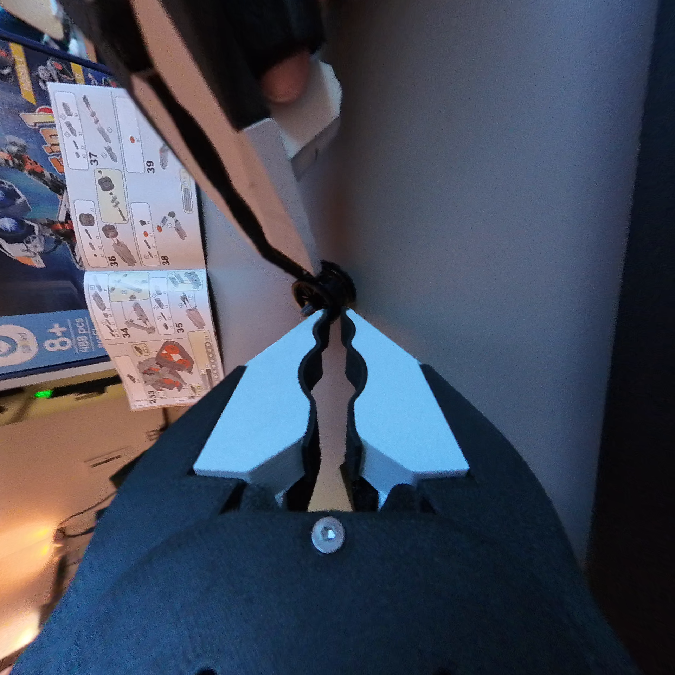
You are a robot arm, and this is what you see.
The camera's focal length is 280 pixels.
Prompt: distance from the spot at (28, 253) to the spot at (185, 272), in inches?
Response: I'd say 5.6 in.

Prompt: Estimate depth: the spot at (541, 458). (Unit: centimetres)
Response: The depth is 10.3 cm.

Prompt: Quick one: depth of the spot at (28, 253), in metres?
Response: I'd say 0.290 m.

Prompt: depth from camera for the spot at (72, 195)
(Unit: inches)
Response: Roughly 11.7 in from the viewpoint.

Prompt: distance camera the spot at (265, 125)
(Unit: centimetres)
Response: Its depth is about 9.2 cm.

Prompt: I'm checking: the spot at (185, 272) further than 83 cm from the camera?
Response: no

